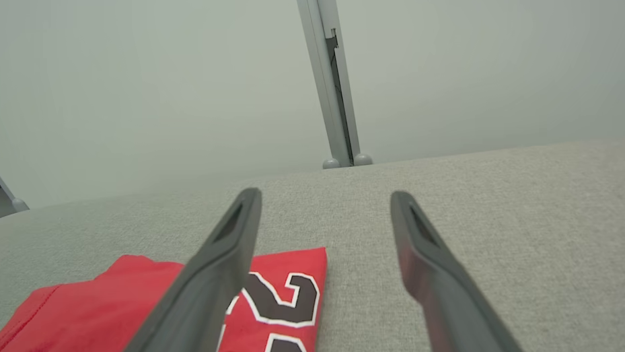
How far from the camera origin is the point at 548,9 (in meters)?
0.509

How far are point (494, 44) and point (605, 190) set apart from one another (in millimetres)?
379

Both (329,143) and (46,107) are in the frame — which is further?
(46,107)

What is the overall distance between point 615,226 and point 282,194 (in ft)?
1.020

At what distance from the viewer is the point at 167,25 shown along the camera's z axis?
649 mm

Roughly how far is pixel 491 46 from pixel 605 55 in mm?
193

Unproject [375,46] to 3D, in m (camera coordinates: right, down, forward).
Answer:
(0.116, -0.238, 0.596)

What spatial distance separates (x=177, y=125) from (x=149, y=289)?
1.955 feet

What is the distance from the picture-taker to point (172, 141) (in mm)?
785

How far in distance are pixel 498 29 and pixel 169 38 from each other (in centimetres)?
61.2

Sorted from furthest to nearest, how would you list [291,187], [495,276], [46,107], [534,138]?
[46,107] → [534,138] → [291,187] → [495,276]

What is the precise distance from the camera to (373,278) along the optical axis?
9.27 inches

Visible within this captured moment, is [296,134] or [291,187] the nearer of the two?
[291,187]

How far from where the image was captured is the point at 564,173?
306mm

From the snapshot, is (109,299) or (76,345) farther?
(109,299)

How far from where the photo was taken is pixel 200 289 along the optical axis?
0.232ft

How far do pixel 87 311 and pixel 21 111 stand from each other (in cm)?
87.5

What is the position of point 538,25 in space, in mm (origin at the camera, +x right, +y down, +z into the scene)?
(380, -253, 524)

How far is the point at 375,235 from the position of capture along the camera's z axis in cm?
27.7

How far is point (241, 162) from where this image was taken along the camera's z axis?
0.779m

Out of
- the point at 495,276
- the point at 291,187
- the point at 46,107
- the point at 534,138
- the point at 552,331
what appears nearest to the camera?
the point at 552,331

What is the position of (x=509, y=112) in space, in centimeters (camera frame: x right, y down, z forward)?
(37.7, -12.3, 60.3)

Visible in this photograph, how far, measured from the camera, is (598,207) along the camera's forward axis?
0.251 meters
